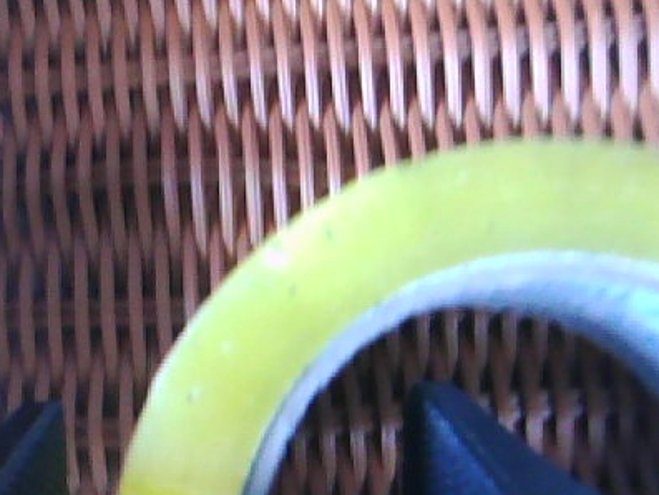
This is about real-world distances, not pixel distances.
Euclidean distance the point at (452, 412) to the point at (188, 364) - 3.5 centimetres
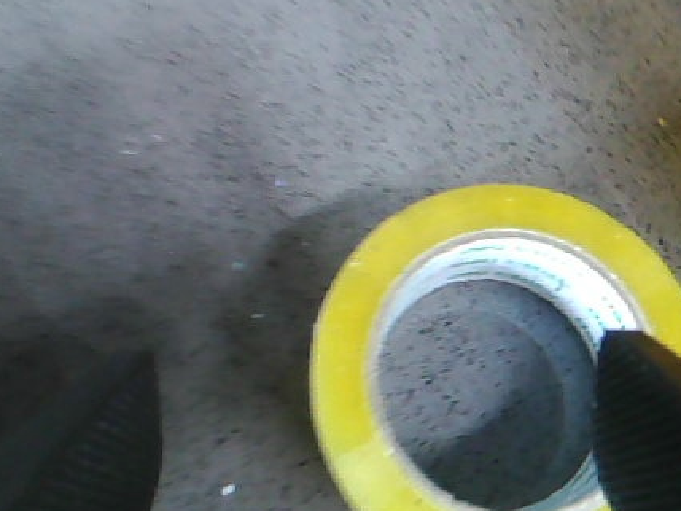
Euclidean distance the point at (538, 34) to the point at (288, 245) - 13.4 centimetres
